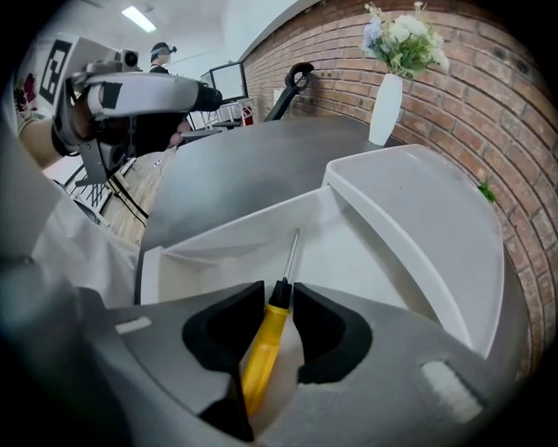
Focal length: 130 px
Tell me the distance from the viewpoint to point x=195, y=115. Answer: 2.080m.
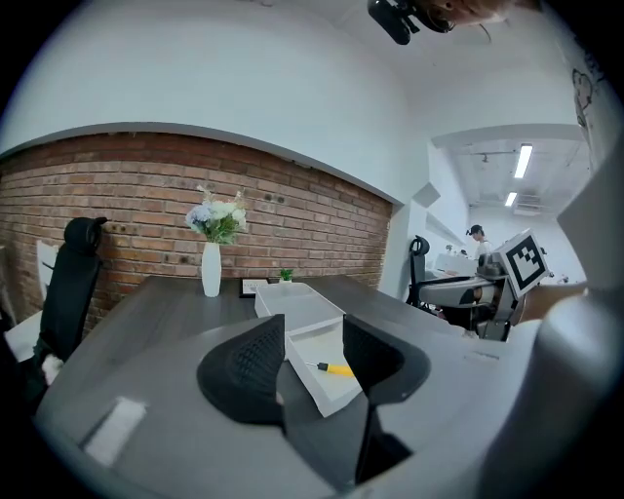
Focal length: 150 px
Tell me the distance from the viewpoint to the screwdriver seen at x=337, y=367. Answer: 0.254m.
